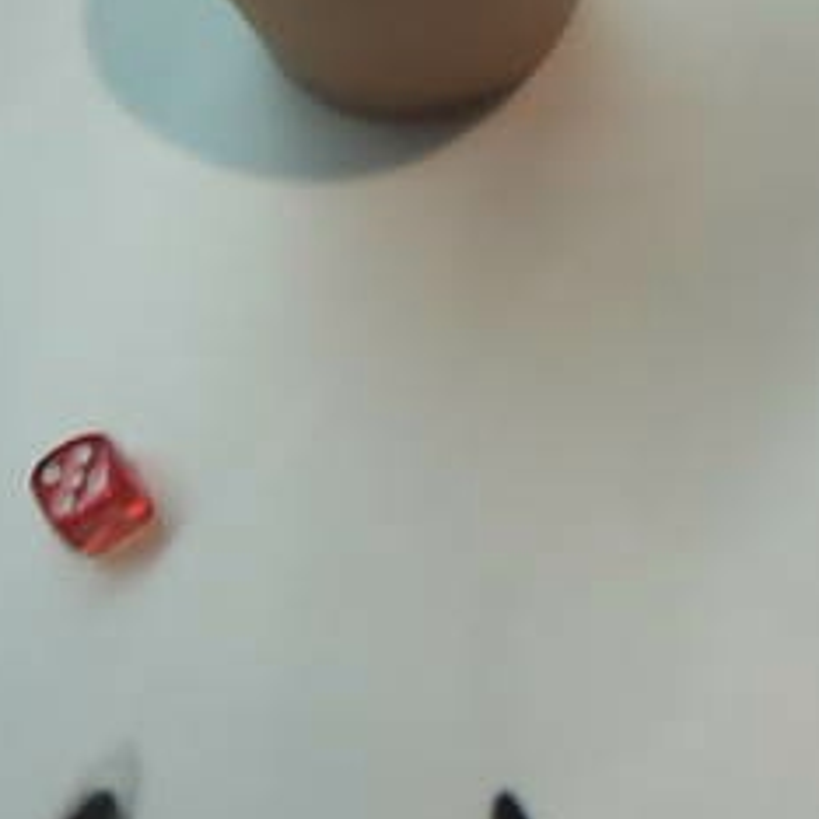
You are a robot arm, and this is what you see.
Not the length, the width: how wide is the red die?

About 13 mm.

